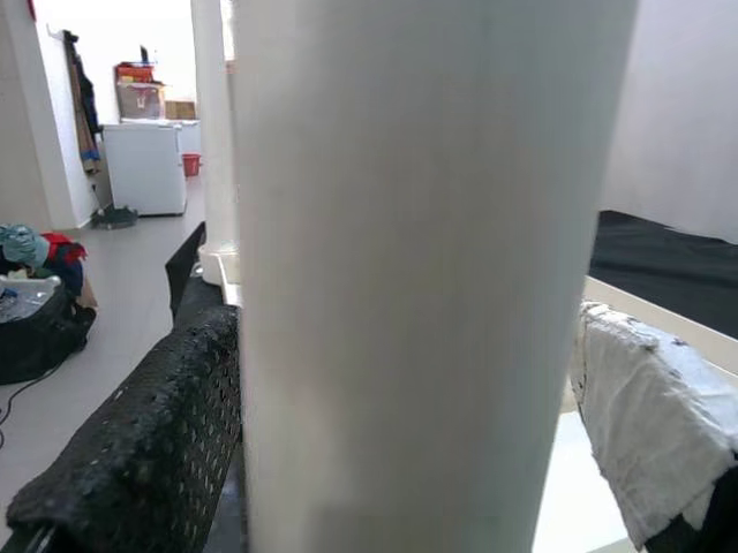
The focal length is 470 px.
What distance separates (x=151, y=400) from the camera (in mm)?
63

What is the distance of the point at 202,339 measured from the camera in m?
0.076

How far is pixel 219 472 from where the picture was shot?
0.076 m

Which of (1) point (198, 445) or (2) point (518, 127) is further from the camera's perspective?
(1) point (198, 445)

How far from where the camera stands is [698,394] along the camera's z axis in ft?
0.208

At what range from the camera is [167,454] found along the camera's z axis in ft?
0.200

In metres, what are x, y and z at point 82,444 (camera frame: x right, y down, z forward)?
(-0.036, 0.021, 0.058)

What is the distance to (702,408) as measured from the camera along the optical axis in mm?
61

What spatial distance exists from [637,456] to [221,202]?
484mm

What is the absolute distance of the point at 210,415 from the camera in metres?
0.072

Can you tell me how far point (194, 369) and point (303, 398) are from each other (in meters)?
0.021

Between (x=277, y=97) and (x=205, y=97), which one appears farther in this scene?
(x=205, y=97)

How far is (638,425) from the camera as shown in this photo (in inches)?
2.81

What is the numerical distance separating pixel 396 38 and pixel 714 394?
0.203 feet

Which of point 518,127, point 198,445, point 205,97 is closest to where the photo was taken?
point 518,127

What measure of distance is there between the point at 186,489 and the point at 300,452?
1.8cm

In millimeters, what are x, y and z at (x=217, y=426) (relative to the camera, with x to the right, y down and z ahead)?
(-25, 25, 74)

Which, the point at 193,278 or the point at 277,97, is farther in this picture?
the point at 193,278

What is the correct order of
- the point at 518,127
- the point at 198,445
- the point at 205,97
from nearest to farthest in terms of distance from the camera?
the point at 518,127 < the point at 198,445 < the point at 205,97

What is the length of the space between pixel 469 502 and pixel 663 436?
29mm

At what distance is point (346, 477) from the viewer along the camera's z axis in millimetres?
60

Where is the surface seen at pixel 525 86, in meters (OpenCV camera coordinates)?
(0.014, -0.018, 0.044)
